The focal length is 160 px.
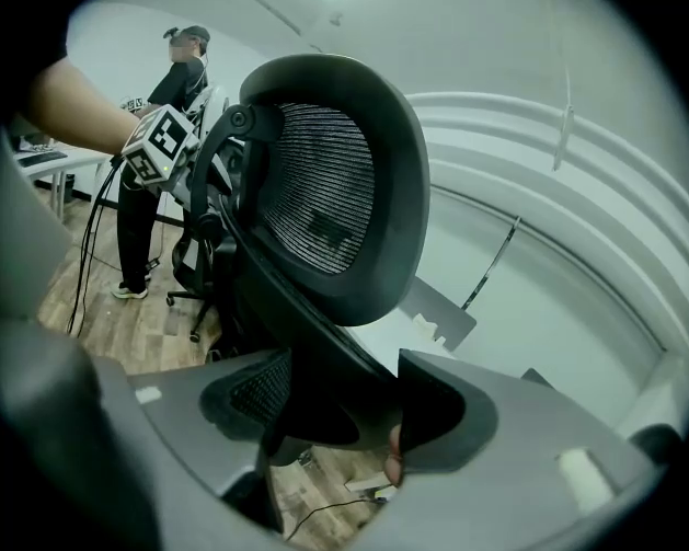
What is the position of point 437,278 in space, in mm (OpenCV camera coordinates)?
(716, 27, 1174)

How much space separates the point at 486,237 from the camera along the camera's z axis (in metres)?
0.97

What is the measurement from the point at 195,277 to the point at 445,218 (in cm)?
175.1

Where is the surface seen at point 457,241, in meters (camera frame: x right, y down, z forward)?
(0.865, -0.259, 1.110)

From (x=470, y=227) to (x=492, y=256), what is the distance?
279mm

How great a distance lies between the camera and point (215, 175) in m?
0.24

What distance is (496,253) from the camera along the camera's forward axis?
0.92m

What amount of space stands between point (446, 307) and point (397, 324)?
1.047 feet

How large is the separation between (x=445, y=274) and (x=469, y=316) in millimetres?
442

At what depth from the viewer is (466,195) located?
3.547 ft

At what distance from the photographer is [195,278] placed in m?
0.71

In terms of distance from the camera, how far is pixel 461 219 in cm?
110.2

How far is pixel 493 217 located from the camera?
0.94 metres

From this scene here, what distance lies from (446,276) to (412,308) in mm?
417

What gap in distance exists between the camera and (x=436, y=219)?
1235 mm

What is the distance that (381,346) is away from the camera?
60.5cm

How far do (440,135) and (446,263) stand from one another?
1010mm

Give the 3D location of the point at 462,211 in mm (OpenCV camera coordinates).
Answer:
(941, -504, 1100)
